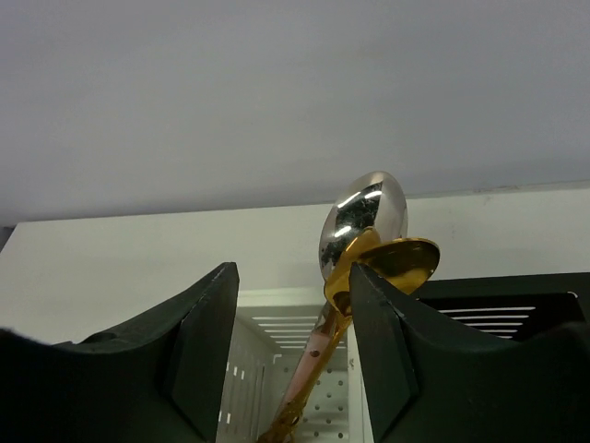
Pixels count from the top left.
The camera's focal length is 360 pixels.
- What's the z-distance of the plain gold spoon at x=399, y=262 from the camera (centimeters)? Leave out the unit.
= 14.1
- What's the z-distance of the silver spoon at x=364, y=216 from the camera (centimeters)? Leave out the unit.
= 16.1
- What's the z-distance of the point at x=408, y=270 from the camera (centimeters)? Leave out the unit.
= 14.2
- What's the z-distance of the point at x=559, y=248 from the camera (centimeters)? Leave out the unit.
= 31.1
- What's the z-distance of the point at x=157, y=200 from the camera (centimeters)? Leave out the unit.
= 44.6
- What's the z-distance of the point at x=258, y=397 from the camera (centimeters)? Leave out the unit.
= 25.3
